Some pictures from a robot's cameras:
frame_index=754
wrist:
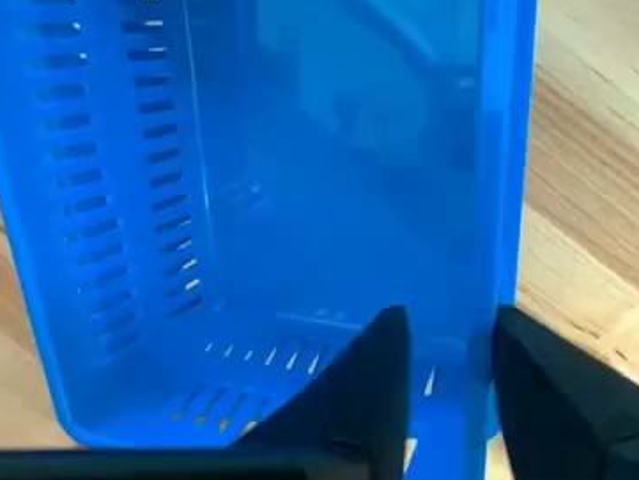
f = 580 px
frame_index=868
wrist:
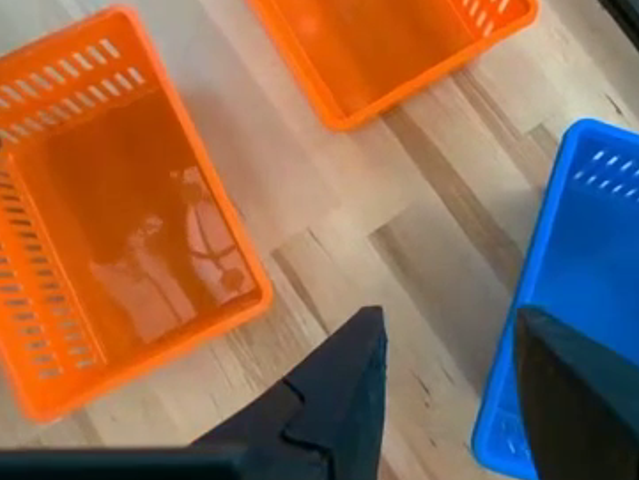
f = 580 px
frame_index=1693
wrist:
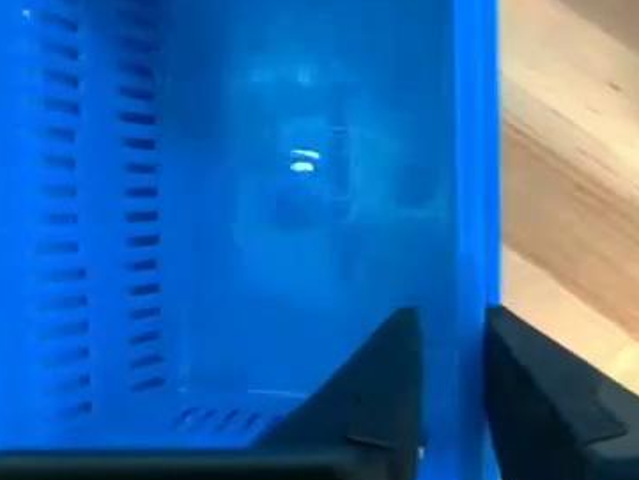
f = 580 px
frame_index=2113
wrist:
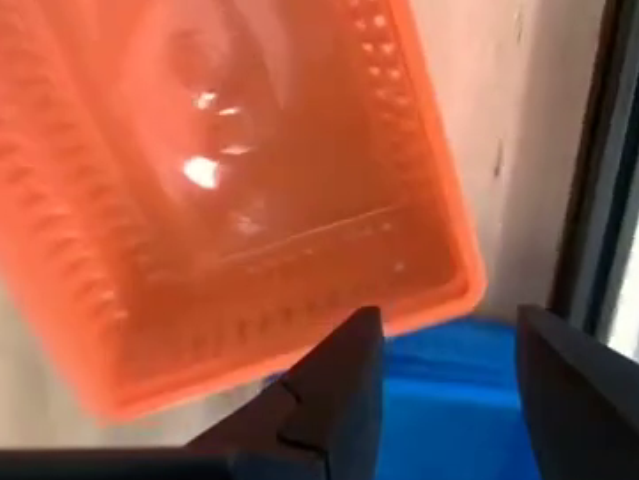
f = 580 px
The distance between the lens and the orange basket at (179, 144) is 0.208 m.
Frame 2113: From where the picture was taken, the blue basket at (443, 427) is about 0.255 m away.
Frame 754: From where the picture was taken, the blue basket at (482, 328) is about 0.101 m away.
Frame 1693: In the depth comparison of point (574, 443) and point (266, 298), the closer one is point (574, 443).
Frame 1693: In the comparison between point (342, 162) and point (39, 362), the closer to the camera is point (39, 362).
